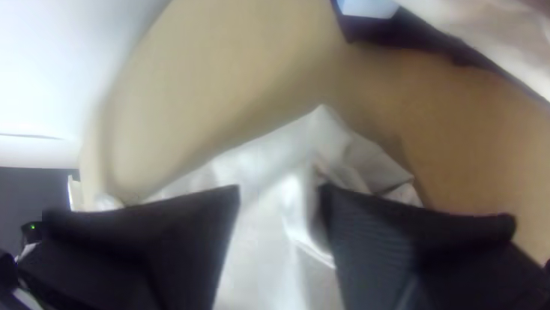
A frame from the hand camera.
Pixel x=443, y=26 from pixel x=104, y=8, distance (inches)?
approximately 23.6 in
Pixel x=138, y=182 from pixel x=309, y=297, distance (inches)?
approximately 11.1 in
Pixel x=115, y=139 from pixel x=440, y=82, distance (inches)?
approximately 18.8 in
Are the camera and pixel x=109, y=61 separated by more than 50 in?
no
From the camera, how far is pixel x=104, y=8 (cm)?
approximately 39.8 cm
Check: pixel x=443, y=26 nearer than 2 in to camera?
no
